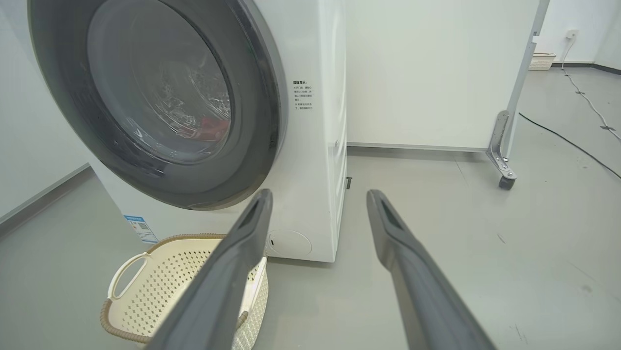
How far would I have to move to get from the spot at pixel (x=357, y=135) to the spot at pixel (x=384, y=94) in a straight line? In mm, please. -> 195mm
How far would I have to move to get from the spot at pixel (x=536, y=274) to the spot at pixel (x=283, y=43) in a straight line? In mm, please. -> 753mm
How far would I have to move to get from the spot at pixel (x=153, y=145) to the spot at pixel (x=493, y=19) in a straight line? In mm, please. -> 967mm
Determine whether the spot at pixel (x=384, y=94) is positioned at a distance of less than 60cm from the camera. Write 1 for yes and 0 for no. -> 0
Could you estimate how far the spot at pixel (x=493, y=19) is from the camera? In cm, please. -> 68.0cm
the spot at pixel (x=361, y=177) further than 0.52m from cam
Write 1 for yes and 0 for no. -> 1
